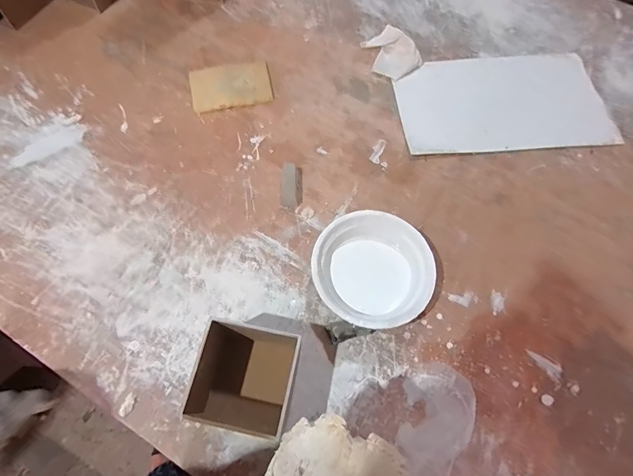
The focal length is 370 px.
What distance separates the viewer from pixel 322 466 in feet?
0.978

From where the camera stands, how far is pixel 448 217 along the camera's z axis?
0.628 metres

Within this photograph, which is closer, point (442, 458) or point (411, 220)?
point (442, 458)

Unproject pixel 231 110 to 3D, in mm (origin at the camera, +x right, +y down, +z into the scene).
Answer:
(-159, -237, 693)

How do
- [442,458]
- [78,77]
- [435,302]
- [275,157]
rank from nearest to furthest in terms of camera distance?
[442,458] → [435,302] → [275,157] → [78,77]

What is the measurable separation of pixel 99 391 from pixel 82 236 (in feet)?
0.774

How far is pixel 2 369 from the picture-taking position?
1.058 meters

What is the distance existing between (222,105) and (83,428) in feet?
3.333

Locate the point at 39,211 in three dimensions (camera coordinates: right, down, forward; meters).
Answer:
(-0.441, -0.042, 0.592)

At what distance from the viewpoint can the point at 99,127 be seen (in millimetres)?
670

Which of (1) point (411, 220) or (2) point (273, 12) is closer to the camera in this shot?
(1) point (411, 220)

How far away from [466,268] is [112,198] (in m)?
0.582

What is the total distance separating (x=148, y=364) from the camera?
0.512m

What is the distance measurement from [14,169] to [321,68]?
583 millimetres

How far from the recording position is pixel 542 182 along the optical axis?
0.662m

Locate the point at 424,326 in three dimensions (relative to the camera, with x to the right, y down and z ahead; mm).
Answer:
(161, 131, 553)

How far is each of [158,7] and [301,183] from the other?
538mm

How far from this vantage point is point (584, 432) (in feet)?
1.659

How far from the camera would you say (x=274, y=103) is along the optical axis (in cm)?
70.8

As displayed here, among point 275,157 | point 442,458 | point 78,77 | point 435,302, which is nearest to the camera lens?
point 442,458

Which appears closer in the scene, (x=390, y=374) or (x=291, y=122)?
(x=390, y=374)

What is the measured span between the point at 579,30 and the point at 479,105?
1.110 feet

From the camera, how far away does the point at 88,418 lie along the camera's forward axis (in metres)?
1.095
